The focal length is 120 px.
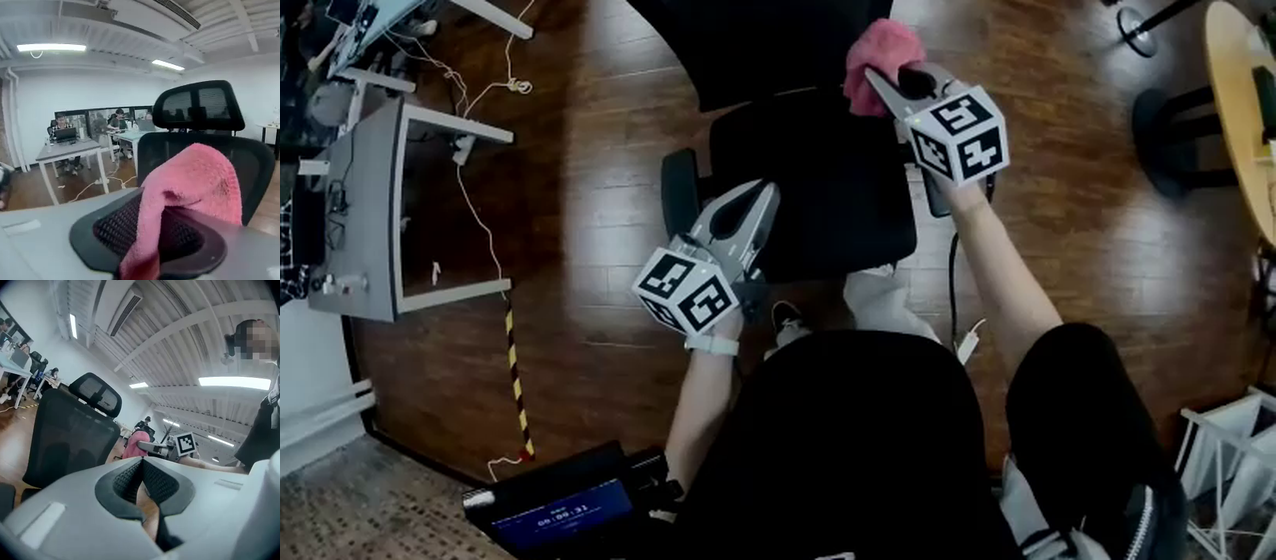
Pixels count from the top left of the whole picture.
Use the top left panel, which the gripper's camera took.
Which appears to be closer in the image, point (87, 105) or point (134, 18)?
point (134, 18)

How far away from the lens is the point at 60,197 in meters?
1.661

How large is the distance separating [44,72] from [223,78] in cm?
510.0

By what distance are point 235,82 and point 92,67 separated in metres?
3.997

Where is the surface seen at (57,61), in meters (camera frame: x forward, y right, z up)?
(2.268, -1.990, 1.810)

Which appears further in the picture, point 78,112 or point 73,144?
point 78,112

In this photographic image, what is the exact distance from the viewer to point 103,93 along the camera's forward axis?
3.530 metres

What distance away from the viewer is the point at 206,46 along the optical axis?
2.537m

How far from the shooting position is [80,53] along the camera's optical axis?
2.513m

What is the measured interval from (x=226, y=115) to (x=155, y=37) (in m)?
2.656

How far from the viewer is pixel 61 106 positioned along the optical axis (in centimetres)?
297.1

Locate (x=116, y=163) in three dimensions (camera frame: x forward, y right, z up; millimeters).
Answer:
(2846, -552, -551)

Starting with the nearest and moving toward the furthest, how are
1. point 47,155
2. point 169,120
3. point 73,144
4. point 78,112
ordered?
point 169,120 → point 47,155 → point 73,144 → point 78,112

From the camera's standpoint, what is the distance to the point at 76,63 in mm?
2512

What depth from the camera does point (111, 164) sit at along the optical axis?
2762 mm

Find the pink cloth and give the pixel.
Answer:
(188,185)

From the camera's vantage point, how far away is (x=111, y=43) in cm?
252.1

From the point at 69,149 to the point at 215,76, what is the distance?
4175mm
